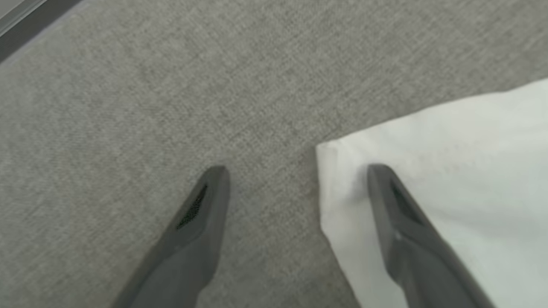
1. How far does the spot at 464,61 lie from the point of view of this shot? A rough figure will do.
10 cm
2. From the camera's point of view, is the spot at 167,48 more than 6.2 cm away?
yes
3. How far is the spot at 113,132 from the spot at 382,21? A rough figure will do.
9 cm
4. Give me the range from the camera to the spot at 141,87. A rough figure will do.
11 cm
